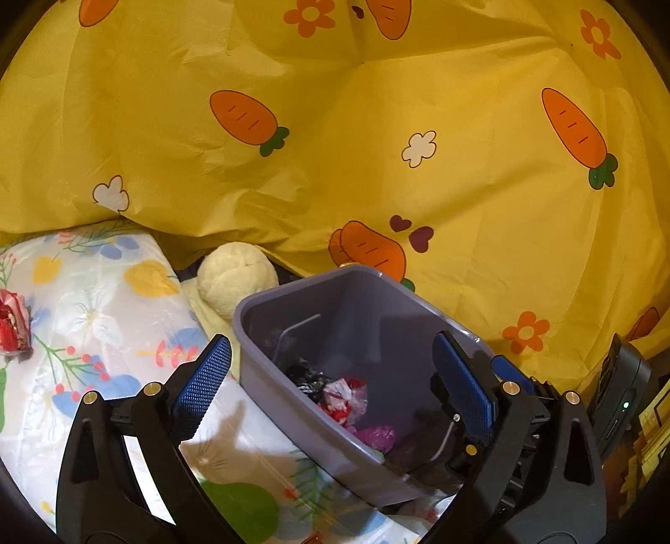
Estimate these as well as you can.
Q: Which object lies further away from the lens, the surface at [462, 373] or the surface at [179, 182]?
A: surface at [179, 182]
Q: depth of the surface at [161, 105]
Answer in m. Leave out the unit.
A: 0.256
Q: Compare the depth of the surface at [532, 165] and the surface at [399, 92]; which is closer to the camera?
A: surface at [532, 165]
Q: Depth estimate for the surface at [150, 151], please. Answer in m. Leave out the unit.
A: 0.278
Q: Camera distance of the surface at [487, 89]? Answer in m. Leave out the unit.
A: 0.264
